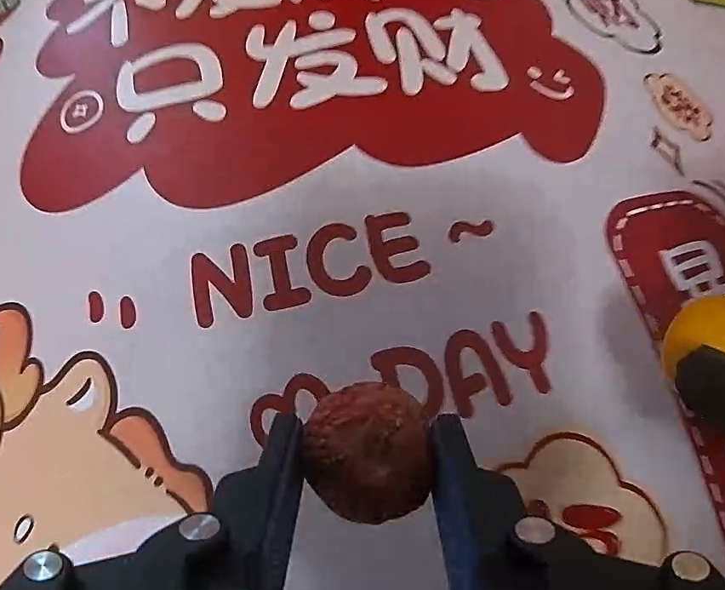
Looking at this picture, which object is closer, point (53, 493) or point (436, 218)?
point (53, 493)

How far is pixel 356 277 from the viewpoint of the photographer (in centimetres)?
20.1

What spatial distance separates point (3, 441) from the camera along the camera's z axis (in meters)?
0.162

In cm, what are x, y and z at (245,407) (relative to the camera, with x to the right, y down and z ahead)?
(-4.1, 3.9, 17.7)

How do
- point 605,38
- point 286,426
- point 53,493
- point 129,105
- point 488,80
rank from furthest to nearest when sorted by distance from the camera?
point 605,38, point 488,80, point 129,105, point 53,493, point 286,426

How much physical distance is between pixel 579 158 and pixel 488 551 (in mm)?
213

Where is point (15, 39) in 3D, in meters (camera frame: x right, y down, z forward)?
(-0.231, -0.171, 0.262)

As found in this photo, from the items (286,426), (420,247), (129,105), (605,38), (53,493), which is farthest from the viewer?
(605,38)

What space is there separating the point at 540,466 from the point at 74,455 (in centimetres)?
16.9

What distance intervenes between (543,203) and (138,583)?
0.699 feet

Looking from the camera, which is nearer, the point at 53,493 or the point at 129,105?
the point at 53,493

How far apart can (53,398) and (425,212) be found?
6.59 inches

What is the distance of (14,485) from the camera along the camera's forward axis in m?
0.155

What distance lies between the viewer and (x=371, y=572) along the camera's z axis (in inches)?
6.11

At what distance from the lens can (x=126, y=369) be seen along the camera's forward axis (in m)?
0.179

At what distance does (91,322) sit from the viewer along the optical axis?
0.186 metres

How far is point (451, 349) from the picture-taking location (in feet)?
0.626

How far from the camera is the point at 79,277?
0.634 ft

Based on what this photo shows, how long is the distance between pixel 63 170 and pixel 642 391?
0.276 meters

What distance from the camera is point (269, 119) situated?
0.765 ft

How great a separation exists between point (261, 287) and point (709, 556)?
0.698ft

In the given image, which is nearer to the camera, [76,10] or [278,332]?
[278,332]

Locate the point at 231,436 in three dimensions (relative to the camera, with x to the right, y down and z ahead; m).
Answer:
(-0.045, 0.049, 0.172)
